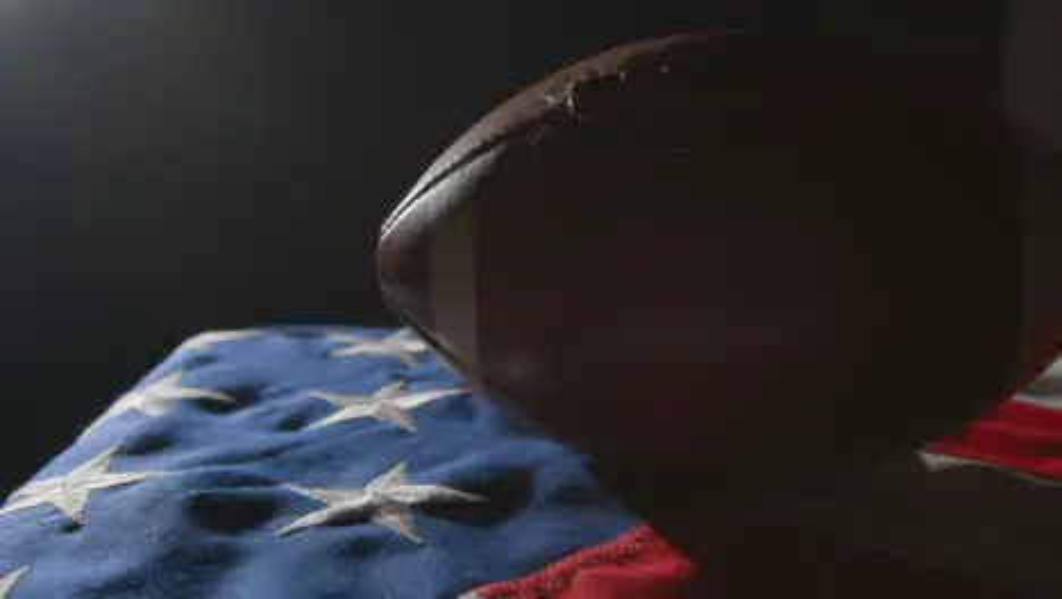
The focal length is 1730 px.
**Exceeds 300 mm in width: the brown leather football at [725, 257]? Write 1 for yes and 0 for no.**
0

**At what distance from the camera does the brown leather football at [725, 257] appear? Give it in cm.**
59.7 cm

